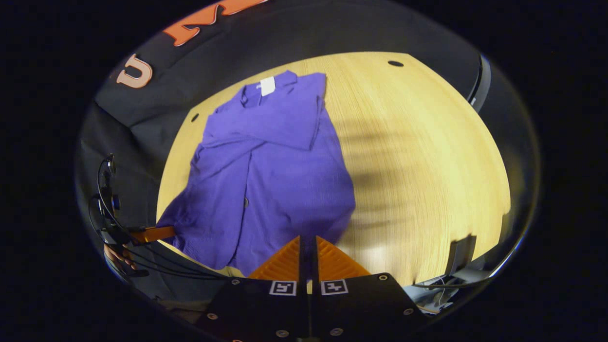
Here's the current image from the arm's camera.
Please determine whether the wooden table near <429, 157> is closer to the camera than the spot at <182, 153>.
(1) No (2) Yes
2
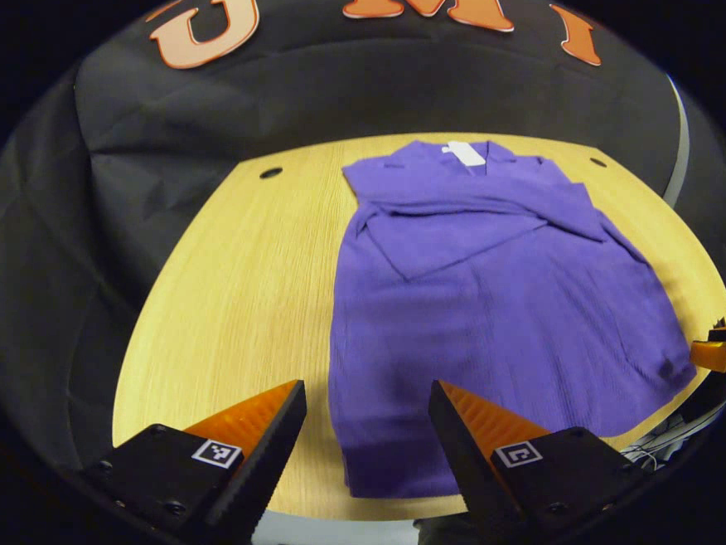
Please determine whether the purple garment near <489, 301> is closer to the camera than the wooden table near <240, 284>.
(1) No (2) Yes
2
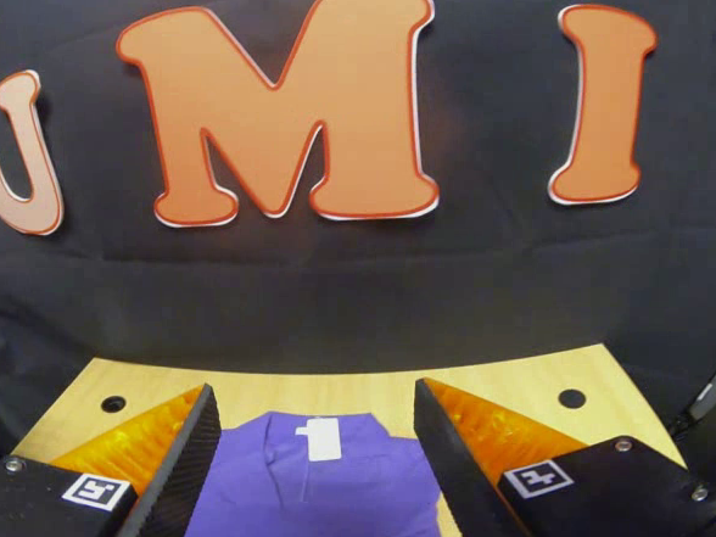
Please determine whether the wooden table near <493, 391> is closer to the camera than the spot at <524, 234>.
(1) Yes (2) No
2
